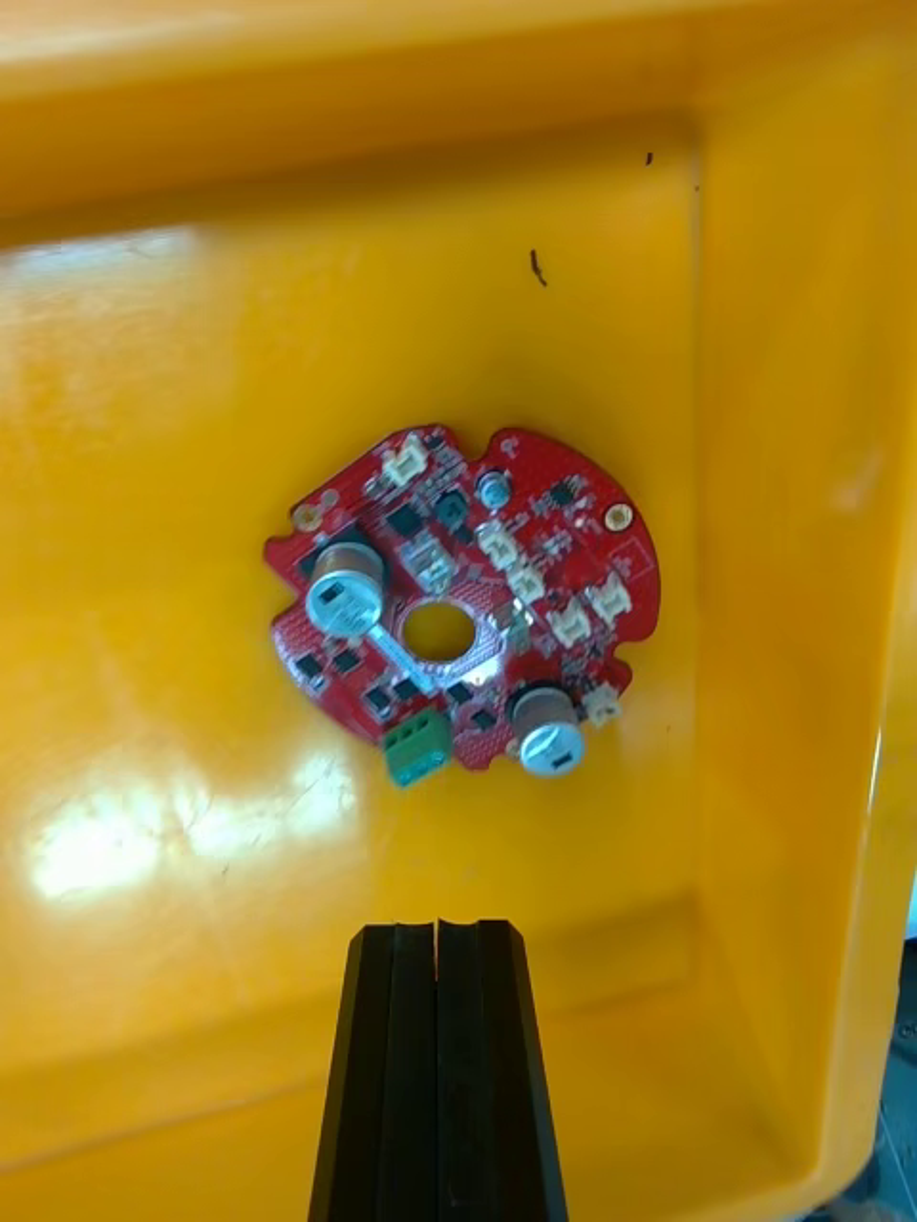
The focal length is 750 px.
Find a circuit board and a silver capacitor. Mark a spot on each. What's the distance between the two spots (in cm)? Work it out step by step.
Circuit board: pixel (545, 562), depth ≈ 17.2 cm
Silver capacitor: pixel (545, 728), depth ≈ 18.2 cm
Gap in the image plane ≈ 4.0 cm
Depth gap = 18.2 - 17.2 = 1.0 cm
Distance = √(gap in the image plane² + depth gap²) = √(4.0² + 1.0²) = 4.1 cm
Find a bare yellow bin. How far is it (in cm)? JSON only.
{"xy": [205, 273], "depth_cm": 14.7}
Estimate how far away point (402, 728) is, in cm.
19.0
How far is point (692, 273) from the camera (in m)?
0.164
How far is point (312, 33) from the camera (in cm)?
8.3
